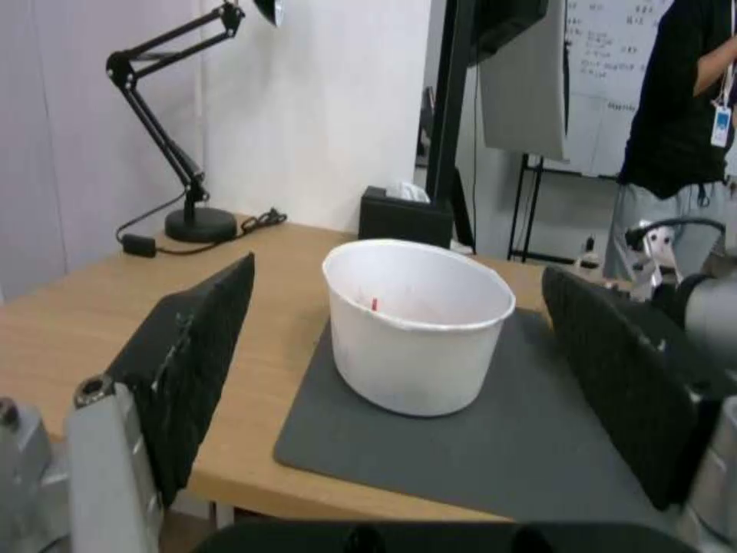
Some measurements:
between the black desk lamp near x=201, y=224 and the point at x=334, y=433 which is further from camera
The black desk lamp near x=201, y=224, by depth.
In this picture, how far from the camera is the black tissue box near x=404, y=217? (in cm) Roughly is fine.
The camera is 79 cm from the black tissue box near x=404, y=217.
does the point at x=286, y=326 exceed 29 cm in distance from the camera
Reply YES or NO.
YES
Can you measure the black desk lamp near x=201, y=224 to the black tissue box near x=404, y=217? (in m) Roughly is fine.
Just about 0.43 m.
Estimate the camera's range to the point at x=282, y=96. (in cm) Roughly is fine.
Somewhere near 90 cm.
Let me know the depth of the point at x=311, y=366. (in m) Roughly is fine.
0.47 m or so.
